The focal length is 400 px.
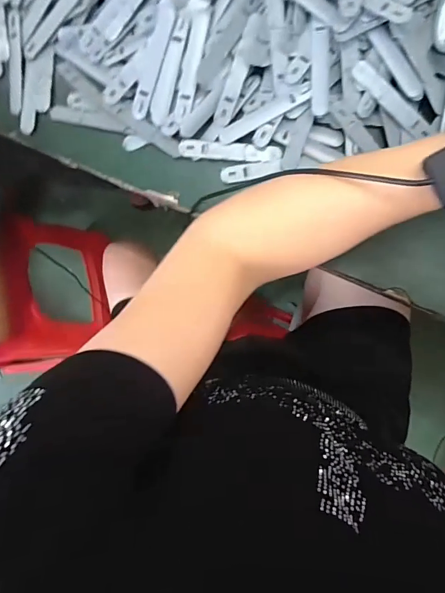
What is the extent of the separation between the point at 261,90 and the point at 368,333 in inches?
12.48

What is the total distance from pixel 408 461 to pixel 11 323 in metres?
0.713

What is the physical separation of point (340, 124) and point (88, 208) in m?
0.927

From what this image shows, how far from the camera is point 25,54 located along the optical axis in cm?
41.3

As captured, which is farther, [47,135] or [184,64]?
[47,135]

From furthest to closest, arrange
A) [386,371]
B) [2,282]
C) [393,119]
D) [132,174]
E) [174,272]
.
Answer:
[2,282] > [386,371] > [132,174] > [393,119] > [174,272]

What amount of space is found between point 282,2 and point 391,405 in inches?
18.14

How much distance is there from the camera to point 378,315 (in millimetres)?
514

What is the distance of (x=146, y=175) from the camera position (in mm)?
404

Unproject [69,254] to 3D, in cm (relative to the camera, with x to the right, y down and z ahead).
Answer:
(-37.6, -10.2, 100.7)

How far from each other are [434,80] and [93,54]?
0.317m

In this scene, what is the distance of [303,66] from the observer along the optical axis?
359 mm

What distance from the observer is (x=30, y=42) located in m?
0.411

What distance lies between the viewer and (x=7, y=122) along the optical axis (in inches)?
16.65

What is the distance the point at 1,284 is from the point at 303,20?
63.7 centimetres

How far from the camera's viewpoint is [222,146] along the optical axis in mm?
383

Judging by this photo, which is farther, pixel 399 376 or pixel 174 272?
pixel 399 376

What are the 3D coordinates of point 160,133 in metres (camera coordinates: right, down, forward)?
(-0.059, -0.155, 0.388)

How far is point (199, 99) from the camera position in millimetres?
378

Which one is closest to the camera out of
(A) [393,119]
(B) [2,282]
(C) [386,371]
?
(A) [393,119]

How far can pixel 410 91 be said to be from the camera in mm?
342

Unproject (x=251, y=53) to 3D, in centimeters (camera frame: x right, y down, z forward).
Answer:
(2.7, -21.7, 36.3)

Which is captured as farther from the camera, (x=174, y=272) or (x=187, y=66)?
(x=187, y=66)
